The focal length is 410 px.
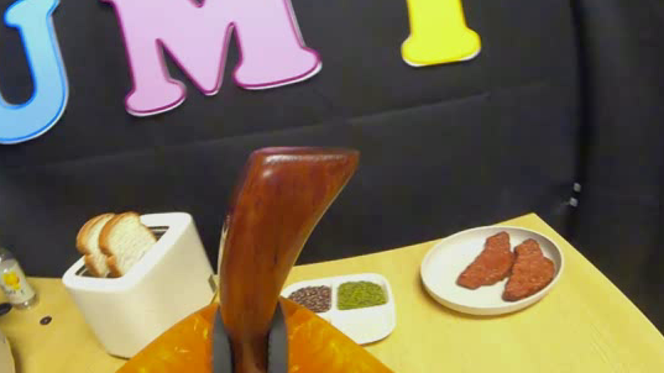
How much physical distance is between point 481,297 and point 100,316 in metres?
0.477

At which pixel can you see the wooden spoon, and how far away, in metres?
[271, 227], 0.104 metres

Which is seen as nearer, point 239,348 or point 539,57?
point 239,348

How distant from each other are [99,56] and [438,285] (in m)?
0.706

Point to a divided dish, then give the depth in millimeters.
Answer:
[349, 300], 529 millimeters

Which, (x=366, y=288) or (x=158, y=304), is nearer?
(x=158, y=304)

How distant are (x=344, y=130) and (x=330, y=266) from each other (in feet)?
0.884

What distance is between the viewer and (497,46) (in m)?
0.691

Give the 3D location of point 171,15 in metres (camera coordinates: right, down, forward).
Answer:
(-0.270, -0.333, 0.580)

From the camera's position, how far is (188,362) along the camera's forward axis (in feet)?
0.325

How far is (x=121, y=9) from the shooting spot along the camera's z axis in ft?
1.834

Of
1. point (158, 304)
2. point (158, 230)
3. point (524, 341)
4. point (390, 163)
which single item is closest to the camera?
point (524, 341)

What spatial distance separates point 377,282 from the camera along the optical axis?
560mm

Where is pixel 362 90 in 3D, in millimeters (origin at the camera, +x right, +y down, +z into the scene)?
(59, -189, 681)

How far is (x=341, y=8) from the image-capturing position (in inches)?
24.51

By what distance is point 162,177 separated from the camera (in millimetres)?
689

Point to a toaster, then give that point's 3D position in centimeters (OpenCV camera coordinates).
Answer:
[146,285], at (-20.7, 14.0, 41.4)

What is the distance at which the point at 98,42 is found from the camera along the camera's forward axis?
0.576 metres

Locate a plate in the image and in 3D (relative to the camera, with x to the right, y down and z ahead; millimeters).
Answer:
[489,271], at (223, 139, 514)

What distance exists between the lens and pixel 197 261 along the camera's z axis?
543 mm

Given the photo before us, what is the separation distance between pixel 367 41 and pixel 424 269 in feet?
1.433
